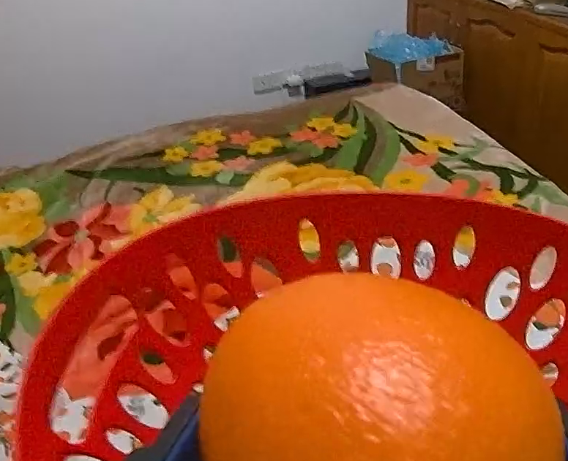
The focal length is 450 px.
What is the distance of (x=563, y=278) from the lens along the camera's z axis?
17.2 cm

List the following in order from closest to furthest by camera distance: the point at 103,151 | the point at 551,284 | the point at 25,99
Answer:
the point at 551,284 < the point at 103,151 < the point at 25,99

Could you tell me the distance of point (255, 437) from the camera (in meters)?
0.07

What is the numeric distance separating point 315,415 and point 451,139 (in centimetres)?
104.8

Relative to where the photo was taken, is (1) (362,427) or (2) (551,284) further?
(2) (551,284)

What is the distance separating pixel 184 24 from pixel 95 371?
1550 millimetres

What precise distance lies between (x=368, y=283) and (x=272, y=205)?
0.13m

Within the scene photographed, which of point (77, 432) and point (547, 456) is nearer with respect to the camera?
point (547, 456)

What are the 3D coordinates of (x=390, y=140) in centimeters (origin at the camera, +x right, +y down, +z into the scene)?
(24.4, -21.5, 102.5)

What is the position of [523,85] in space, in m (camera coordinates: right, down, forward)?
(0.813, -0.541, 1.364)

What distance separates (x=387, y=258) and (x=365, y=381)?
515mm

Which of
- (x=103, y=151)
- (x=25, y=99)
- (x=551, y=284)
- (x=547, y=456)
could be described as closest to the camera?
(x=547, y=456)

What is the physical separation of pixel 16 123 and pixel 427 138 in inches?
65.92

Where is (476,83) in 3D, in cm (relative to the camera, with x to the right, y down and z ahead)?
(73.7, -60.9, 161.2)

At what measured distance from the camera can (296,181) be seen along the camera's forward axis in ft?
3.05

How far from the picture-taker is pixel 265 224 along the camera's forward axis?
0.739ft

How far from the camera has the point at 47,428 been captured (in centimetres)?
13.5

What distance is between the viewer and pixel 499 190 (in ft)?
2.66

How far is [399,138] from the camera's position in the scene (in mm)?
1034

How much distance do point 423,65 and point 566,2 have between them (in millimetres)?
610

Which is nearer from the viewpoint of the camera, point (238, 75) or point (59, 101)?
point (59, 101)

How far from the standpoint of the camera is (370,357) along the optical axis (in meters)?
0.07

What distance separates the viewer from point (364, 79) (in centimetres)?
195.5
